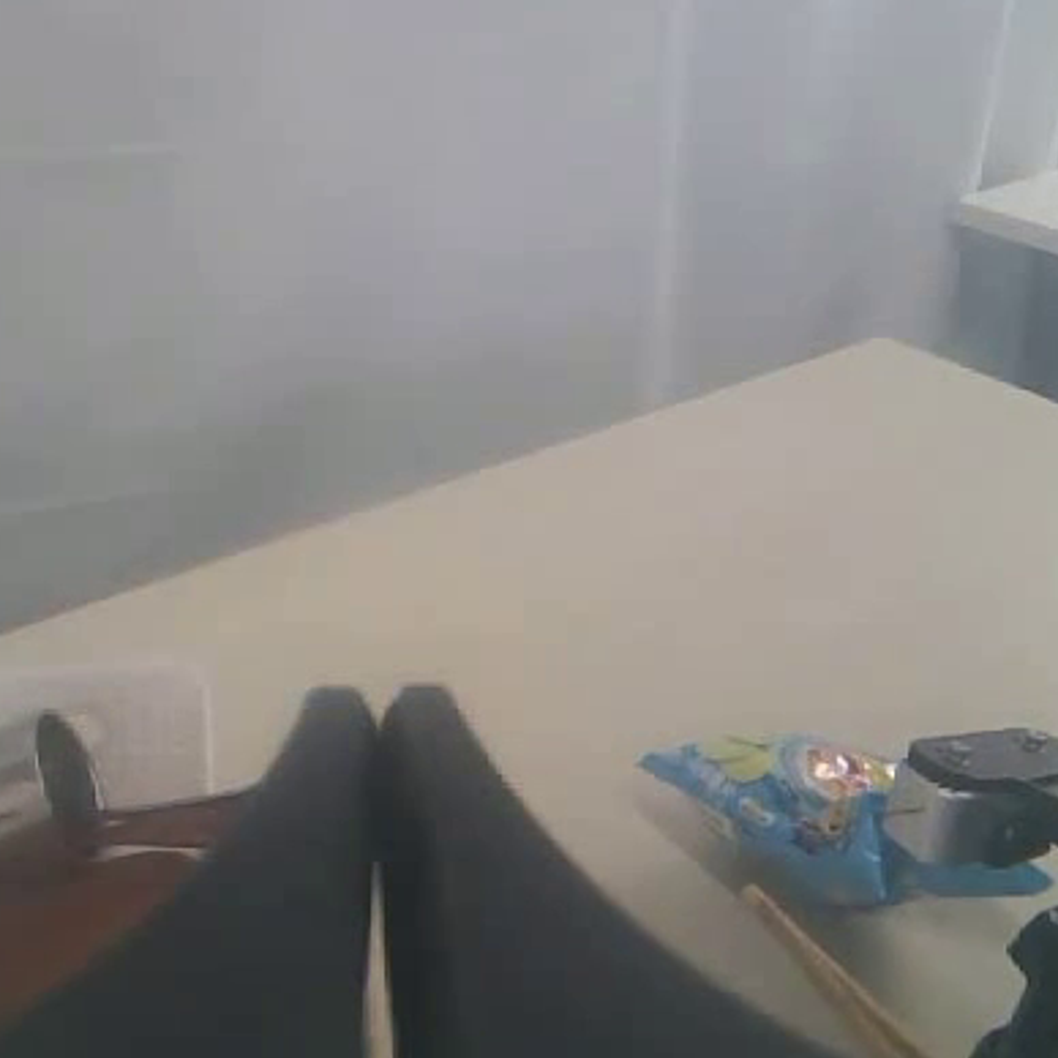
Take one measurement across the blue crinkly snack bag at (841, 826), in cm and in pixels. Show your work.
Actual span: about 6.3 cm
Edges: (800, 887), (886, 761)
Apparent span = sqrt((886 - 800)^2 + (887 - 761)^2) = 153 px
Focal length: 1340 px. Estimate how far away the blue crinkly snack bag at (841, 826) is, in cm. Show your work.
Depth = focal length * actual span / apparent span = 1340 * 6.3 / 153 = 55.2 cm
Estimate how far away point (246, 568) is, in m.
0.819
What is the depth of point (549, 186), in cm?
116.2
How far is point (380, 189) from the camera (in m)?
1.077
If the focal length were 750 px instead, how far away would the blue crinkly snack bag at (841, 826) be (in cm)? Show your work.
Depth = focal length * actual span / apparent span = 750 * 6.3 / 153 = 30.9 cm
